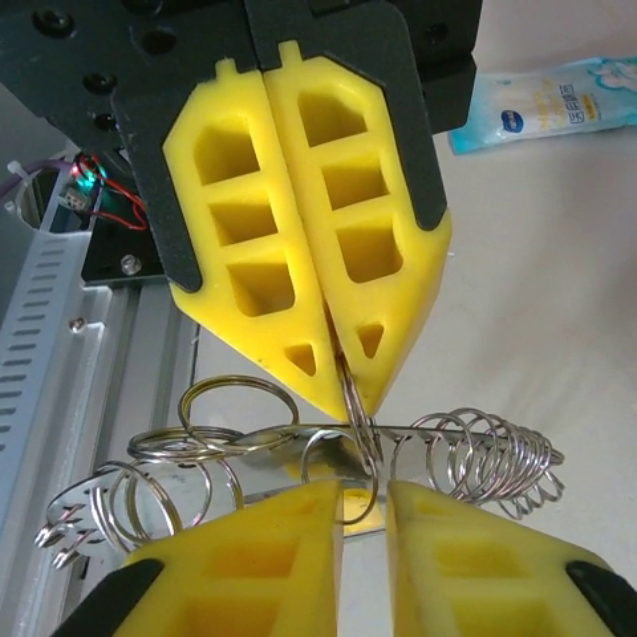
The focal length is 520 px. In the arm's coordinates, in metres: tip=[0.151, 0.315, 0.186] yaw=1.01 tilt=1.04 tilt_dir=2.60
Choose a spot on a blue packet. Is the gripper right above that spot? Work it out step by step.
Blue packet: pixel (596, 93)
Where the gripper would land: (379, 595)
Gap right in the picture ~ 0.172 m
Gap up in the picture ~ 0.339 m
Picture right, in the arm's axes = (cos(yaw), sin(yaw)) = (cos(1.01), sin(1.01)) = (0.532, 0.847)
Picture up, in the arm's axes = (-sin(yaw), cos(yaw)) = (-0.847, 0.532)
Move = gap right * picture right + gap up * picture up = 0.172 * (0.532, 0.847) + 0.339 * (-0.847, 0.532) = (-0.196, 0.326) m
New position = tip + move = (0.151, 0.315) + (-0.196, 0.326) = (-0.045, 0.641) m
Length of the move = sqrt((-0.196)**2 + 0.326**2) = 0.380 m
Lined up (within 0.02 m)? 0.380 >= 0.02, so no
